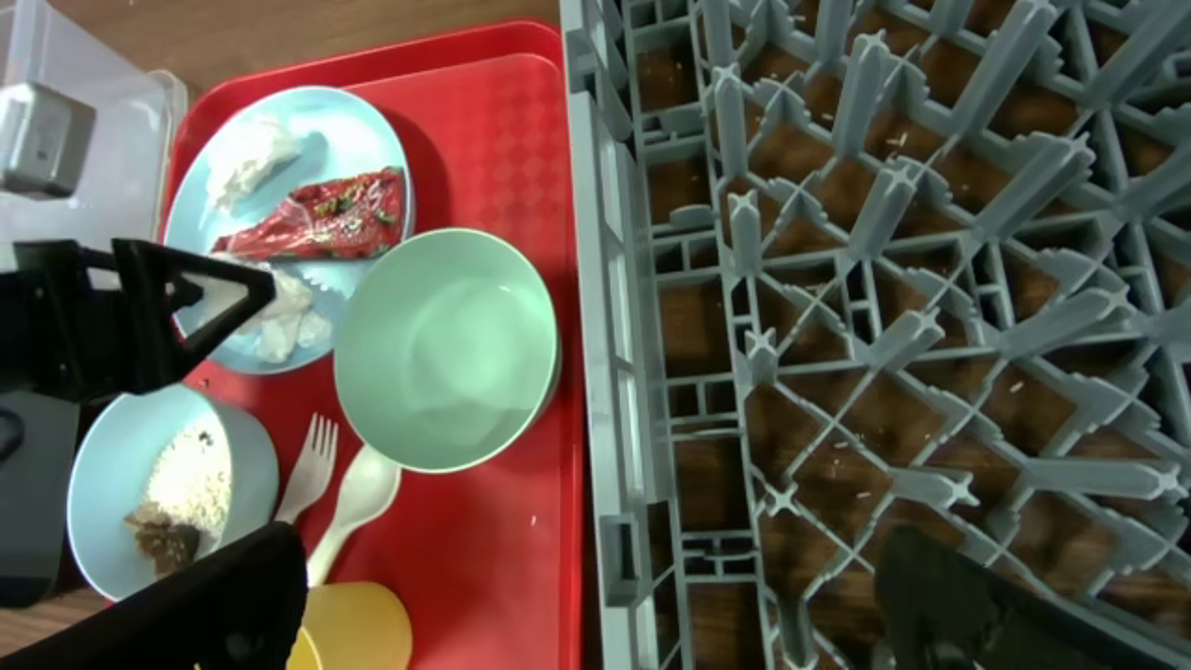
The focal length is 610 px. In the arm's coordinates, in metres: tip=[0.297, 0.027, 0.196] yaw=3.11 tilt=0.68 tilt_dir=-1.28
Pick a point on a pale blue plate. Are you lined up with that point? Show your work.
Pale blue plate: at (341, 127)
Spot straight below the gripper: (699, 492)
Error right in the image ≈ -0.219 m
Error up in the image ≈ 0.224 m
Image right, in the arm's axes = (cos(yaw), sin(yaw)) = (cos(3.11), sin(3.11)) = (-1.000, 0.032)
Image up, in the arm's axes = (-sin(yaw), cos(yaw)) = (-0.032, -1.000)
Move = error right × image right + error up × image up = -0.219 × (-1.000, 0.032) + 0.224 × (-0.032, -1.000) = (0.212, -0.231) m
Target = tip + move = (0.297, 0.027) + (0.212, -0.231) = (0.509, -0.204) m
Length of the move = √(0.212² + (-0.231)²) = 0.314 m
Lined up (within 0.02 m)? 0.314 ≥ 0.02, so no
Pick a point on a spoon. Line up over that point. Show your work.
Spoon: at (369, 484)
Spot straight below the gripper: (699, 492)
Error right in the image ≈ -0.179 m
Error up in the image ≈ 0.001 m
Image right, in the arm's axes = (cos(yaw), sin(yaw)) = (cos(3.11), sin(3.11)) = (-1.000, 0.032)
Image up, in the arm's axes = (-sin(yaw), cos(yaw)) = (-0.032, -1.000)
Move = error right × image right + error up × image up = -0.179 × (-1.000, 0.032) + 0.001 × (-0.032, -1.000) = (0.179, -0.007) m
Target = tip + move = (0.297, 0.027) + (0.179, -0.007) = (0.476, 0.020) m
Length of the move = √(0.179² + (-0.007)²) = 0.179 m
Lined up to begin with (within 0.02 m)? 0.179 ≥ 0.02, so no
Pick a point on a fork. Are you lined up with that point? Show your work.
Fork: at (317, 462)
Spot straight below the gripper: (699, 492)
Error right in the image ≈ -0.219 m
Error up in the image ≈ 0.013 m
Image right, in the arm's axes = (cos(yaw), sin(yaw)) = (cos(3.11), sin(3.11)) = (-1.000, 0.032)
Image up, in the arm's axes = (-sin(yaw), cos(yaw)) = (-0.032, -1.000)
Move = error right × image right + error up × image up = -0.219 × (-1.000, 0.032) + 0.013 × (-0.032, -1.000) = (0.219, -0.020) m
Target = tip + move = (0.297, 0.027) + (0.219, -0.020) = (0.516, 0.007) m
Length of the move = √(0.219² + (-0.020)²) = 0.220 m
Lined up (within 0.02 m)? 0.220 ≥ 0.02, so no
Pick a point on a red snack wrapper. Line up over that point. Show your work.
Red snack wrapper: at (337, 220)
Spot straight below the gripper: (699, 492)
Error right in the image ≈ -0.210 m
Error up in the image ≈ 0.157 m
Image right, in the arm's axes = (cos(yaw), sin(yaw)) = (cos(3.11), sin(3.11)) = (-1.000, 0.032)
Image up, in the arm's axes = (-sin(yaw), cos(yaw)) = (-0.032, -1.000)
Move = error right × image right + error up × image up = -0.210 × (-1.000, 0.032) + 0.157 × (-0.032, -1.000) = (0.205, -0.164) m
Target = tip + move = (0.297, 0.027) + (0.205, -0.164) = (0.502, -0.137) m
Length of the move = √(0.205² + (-0.164)²) = 0.263 m
Lined up to begin with (within 0.02 m)? 0.263 ≥ 0.02, so no
